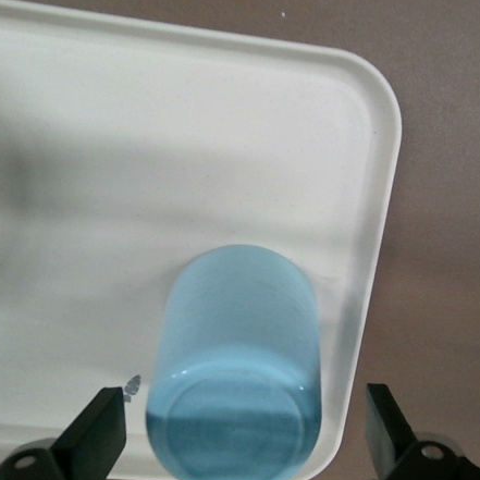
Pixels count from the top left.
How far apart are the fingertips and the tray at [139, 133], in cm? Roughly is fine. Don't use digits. Twelve centimetres
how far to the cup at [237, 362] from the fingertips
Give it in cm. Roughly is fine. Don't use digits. Five centimetres
